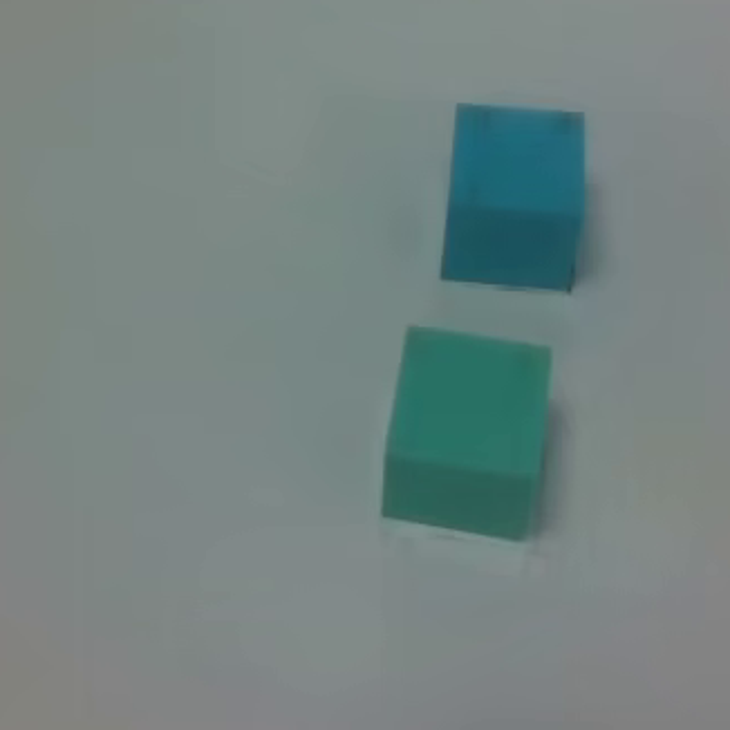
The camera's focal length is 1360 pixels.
What's the distance from the claw tips to the loose blue block at (516, 193), in millimeters?
296
Sideways adjustment for the teal-green block at (466, 431), in millimeters?
53 right
What's the distance to the teal-green block at (466, 431) from the camera position, in millimeters?
359
